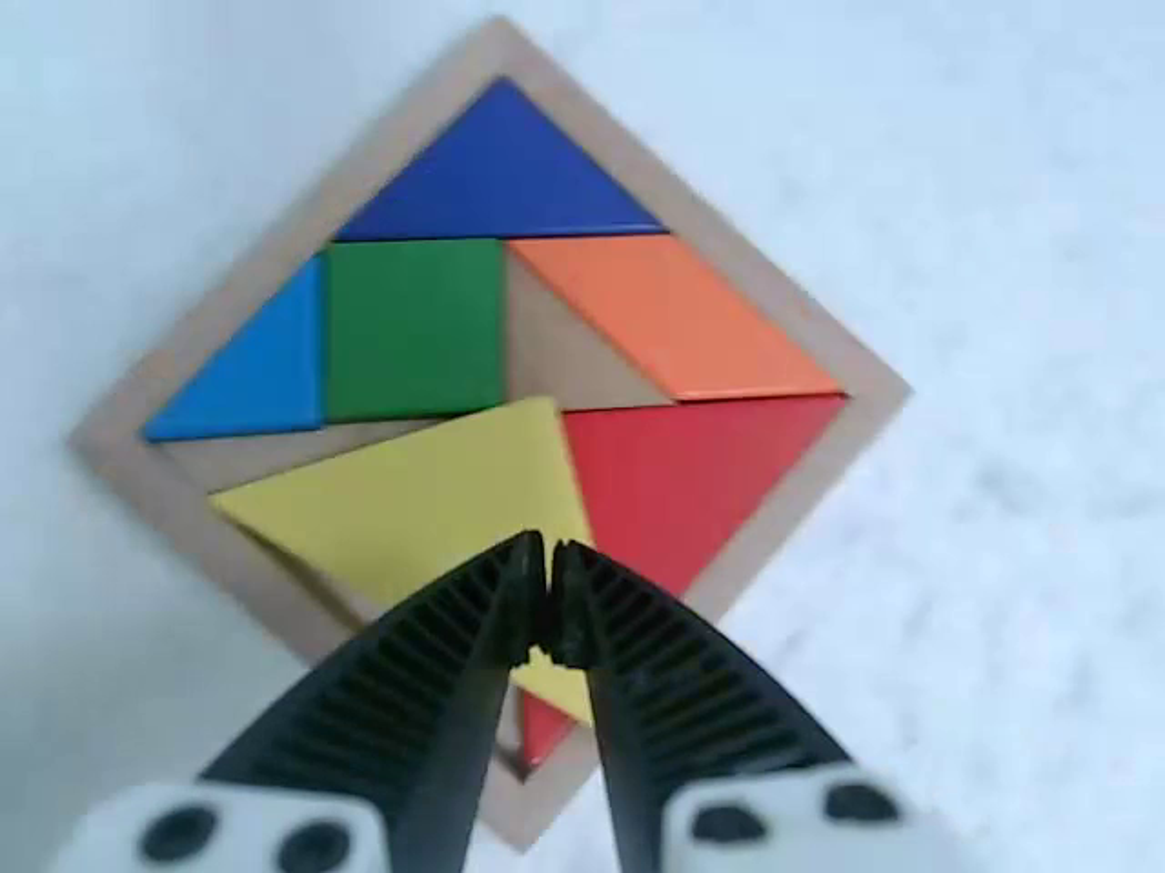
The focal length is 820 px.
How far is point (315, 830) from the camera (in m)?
0.072
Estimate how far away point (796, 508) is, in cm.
16.7
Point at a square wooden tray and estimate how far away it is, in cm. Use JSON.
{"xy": [829, 355], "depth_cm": 17.1}
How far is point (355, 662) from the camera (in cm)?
9.6
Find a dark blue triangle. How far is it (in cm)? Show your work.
Pixel: (501, 173)
Opposite edges: (500, 79), (502, 237)
Size in pixels = √((502 − 500)² + (237 − 79)²) = 158 px
Physical size ≈ 3.4 cm
Depth = focal length × physical size ÷ size in pixels = 820 × 3.4 ÷ 158 = 17.6 cm
